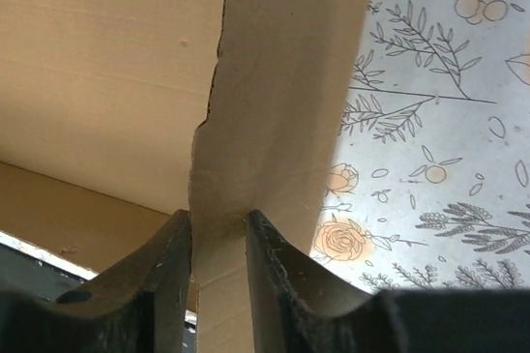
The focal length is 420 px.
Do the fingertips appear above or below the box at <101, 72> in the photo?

below

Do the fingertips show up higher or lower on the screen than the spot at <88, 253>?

higher

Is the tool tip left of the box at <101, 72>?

no

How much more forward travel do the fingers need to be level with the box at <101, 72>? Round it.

approx. 0.13 m

